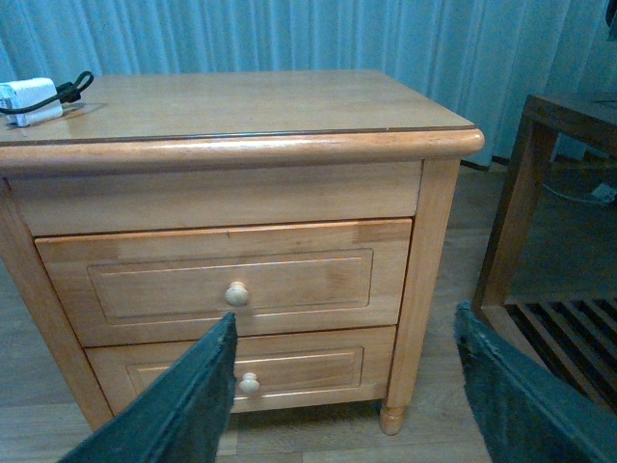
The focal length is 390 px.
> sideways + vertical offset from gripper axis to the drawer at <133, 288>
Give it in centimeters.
20.0 cm to the left, 18.9 cm down
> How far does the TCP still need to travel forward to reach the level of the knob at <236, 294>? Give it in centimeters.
25.6 cm
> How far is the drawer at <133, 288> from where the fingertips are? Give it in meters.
0.375 m
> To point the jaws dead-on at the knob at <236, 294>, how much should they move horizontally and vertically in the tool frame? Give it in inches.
3.5 in to the left, 7.7 in down
